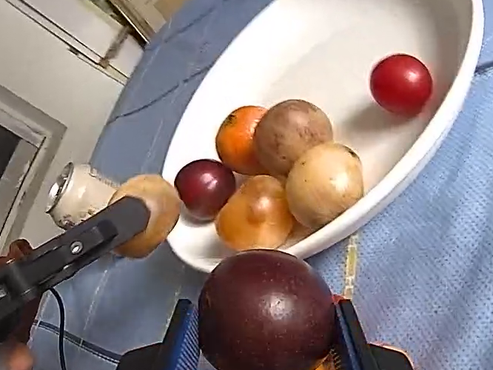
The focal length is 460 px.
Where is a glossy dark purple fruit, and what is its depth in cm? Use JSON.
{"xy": [267, 306], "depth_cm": 10.7}
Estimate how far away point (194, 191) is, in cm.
29.5
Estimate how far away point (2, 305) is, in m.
0.162
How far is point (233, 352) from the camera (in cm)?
10.8
